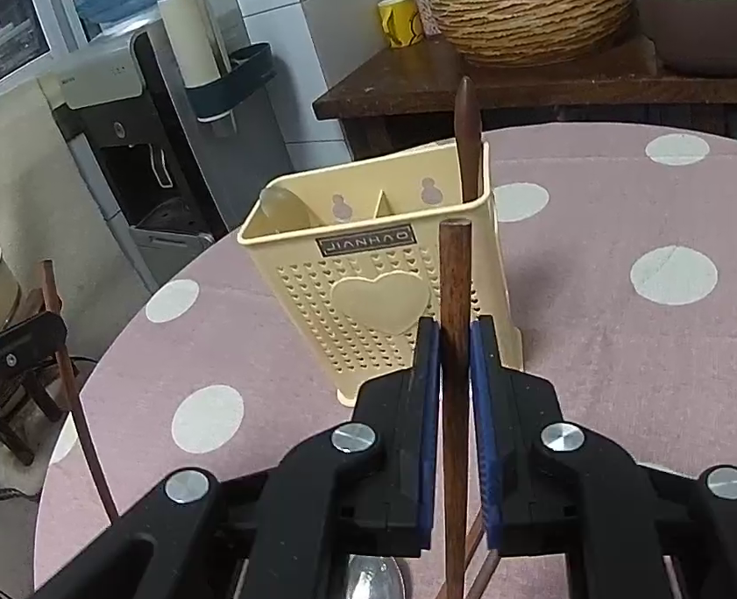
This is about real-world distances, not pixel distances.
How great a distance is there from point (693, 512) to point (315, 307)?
0.271m

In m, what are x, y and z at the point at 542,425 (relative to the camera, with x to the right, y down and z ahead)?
(0.027, 0.021, 0.083)

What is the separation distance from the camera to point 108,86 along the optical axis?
863 millimetres

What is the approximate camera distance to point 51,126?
0.981 m

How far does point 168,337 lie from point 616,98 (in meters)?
0.657

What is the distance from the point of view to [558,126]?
596 millimetres

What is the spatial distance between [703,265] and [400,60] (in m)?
0.808

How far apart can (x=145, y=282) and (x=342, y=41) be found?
73.8 centimetres

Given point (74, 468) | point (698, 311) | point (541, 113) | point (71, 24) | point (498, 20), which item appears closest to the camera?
point (698, 311)

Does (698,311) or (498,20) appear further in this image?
(498,20)

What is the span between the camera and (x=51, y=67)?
3.098 feet

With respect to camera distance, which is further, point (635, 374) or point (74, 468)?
point (74, 468)

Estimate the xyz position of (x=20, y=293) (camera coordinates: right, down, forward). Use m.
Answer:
(-0.544, 0.019, 0.715)

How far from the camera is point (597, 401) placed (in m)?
0.319

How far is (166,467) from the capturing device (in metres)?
0.392

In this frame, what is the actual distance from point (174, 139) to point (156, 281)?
1.571 ft

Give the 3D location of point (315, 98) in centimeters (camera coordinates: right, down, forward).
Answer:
(-11.5, -39.7, 102.8)

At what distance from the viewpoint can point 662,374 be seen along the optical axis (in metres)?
0.312

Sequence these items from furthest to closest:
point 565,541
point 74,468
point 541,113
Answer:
point 541,113
point 74,468
point 565,541

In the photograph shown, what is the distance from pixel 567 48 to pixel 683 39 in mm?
204

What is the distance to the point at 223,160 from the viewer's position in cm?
100.7

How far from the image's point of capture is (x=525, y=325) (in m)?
0.390

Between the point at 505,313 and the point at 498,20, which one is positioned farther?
the point at 498,20
